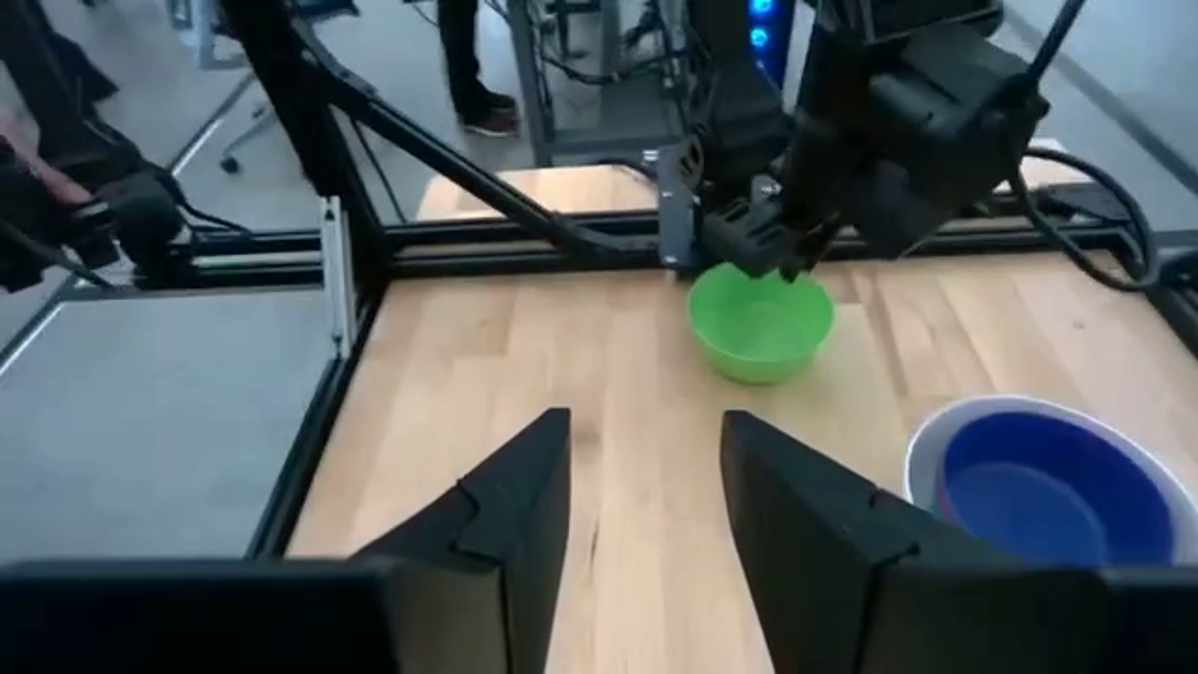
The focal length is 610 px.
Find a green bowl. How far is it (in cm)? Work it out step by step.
Position in the image: (762, 317)
Edges: (690, 317), (825, 336)
Size in the image = sqrt((825 - 690)^2 + (336 - 317)^2) = 136 px
Physical size: about 11.3 cm
Depth = focal length * physical size / size in the image = 610 * 11.3 / 136 = 50.7 cm
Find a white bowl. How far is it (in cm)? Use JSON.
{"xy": [966, 410], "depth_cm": 41.0}
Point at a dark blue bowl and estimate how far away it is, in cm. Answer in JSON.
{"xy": [1041, 487], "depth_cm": 41.2}
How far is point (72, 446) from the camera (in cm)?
136.2
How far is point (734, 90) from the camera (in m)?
0.446
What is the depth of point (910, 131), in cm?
29.1
